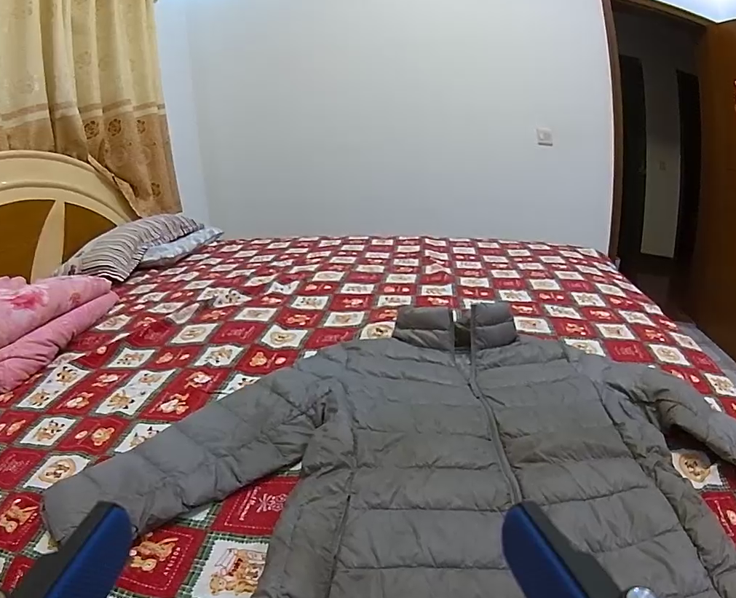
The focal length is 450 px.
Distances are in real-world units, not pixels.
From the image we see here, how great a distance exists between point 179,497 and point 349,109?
2.389 m

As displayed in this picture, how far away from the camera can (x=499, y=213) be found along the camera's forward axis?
2.463 meters

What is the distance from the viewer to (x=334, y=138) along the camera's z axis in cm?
246.9

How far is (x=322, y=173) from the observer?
99.99 inches

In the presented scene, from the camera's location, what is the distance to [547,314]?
923mm

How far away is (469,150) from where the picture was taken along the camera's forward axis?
2384 millimetres

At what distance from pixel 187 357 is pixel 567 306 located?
825 mm

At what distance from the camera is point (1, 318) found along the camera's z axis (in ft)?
2.179

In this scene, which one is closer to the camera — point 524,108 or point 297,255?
point 297,255

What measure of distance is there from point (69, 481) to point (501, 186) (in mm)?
2463

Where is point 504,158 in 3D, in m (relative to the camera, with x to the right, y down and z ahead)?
(0.780, -0.811, 2.366)

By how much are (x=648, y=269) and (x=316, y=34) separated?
347.4 centimetres

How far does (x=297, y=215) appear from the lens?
103.64 inches

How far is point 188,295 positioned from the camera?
1.090m

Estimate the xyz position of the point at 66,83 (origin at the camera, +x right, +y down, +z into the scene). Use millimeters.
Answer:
(-1111, -912, 1303)

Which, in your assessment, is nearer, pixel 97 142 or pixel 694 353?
pixel 694 353

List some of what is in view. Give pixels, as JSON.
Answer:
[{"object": "curtain", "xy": [34, 27]}]

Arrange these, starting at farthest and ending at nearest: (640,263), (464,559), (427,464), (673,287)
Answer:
(640,263), (673,287), (427,464), (464,559)
